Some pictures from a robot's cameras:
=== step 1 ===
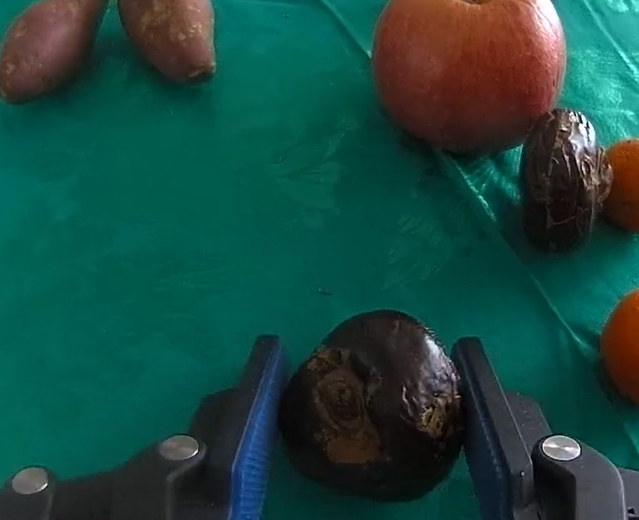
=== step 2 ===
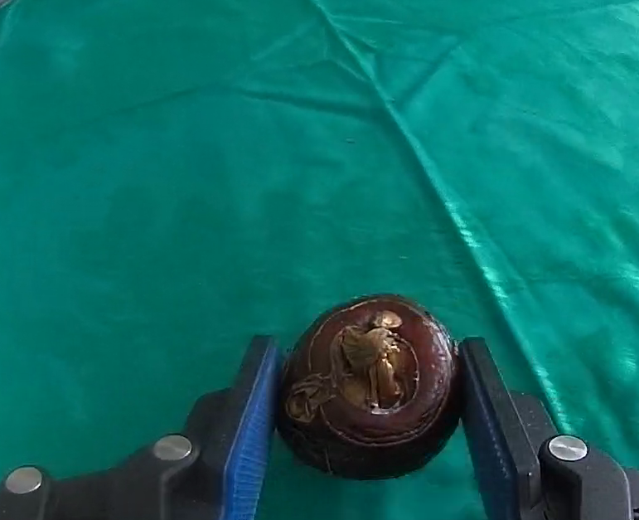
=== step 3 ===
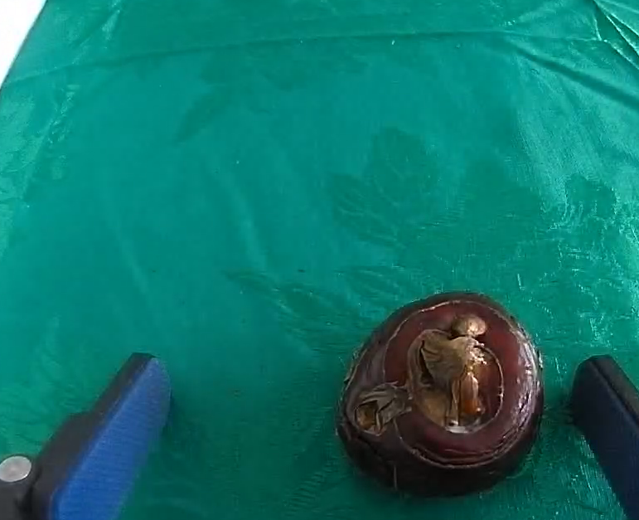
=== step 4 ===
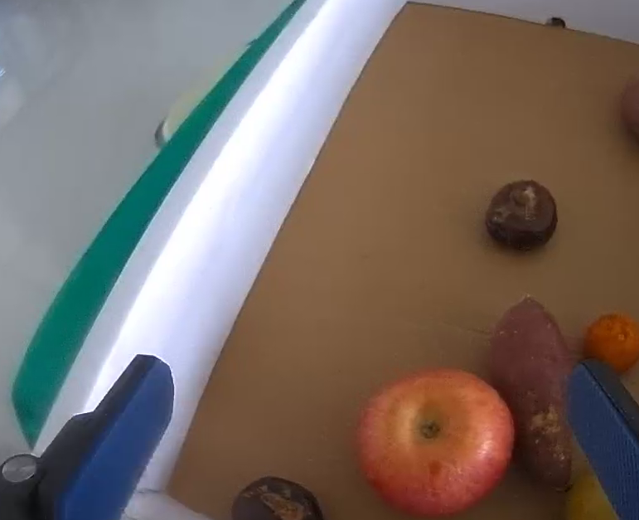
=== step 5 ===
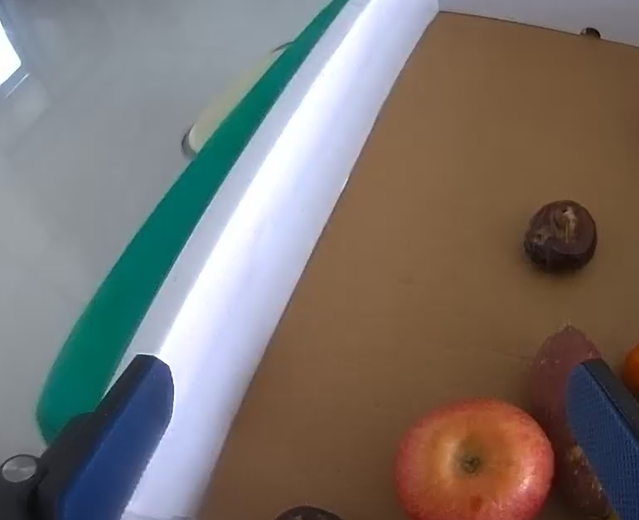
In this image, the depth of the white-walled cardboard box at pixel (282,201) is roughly 9.7 inches.
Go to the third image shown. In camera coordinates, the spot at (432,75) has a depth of 6.9 inches.
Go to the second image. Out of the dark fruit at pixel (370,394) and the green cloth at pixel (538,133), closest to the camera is the dark fruit.
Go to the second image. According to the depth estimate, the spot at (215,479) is 2.8 inches from the camera.
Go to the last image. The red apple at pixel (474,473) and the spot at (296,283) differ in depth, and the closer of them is the red apple at pixel (474,473).
